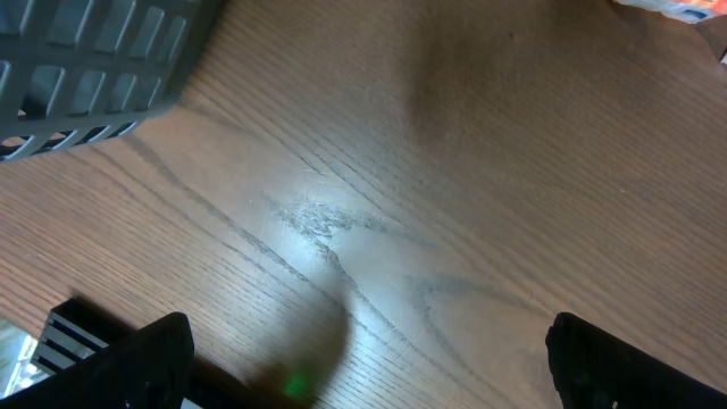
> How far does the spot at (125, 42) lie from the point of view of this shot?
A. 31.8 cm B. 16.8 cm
B
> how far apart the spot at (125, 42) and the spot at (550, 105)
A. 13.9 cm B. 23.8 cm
B
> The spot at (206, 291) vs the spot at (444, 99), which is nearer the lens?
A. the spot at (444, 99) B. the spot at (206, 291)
A
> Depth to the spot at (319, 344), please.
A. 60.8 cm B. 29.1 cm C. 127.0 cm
B
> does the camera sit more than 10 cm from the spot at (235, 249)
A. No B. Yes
B
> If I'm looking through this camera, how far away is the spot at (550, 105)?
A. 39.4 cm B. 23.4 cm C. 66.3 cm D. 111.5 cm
B
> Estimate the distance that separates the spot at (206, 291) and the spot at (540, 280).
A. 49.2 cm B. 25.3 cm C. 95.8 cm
B
